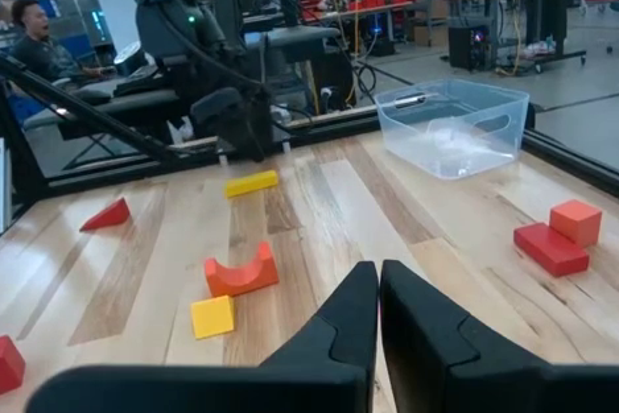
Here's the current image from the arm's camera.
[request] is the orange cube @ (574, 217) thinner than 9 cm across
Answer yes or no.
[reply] Yes
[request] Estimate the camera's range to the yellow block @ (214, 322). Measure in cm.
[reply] 34.7 cm
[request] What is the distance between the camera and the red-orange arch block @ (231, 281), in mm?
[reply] 384 mm
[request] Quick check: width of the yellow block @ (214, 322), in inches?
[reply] 1.3 in
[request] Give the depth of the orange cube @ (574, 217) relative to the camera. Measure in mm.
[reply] 369 mm
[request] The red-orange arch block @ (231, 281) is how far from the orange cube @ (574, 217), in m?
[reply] 0.308 m
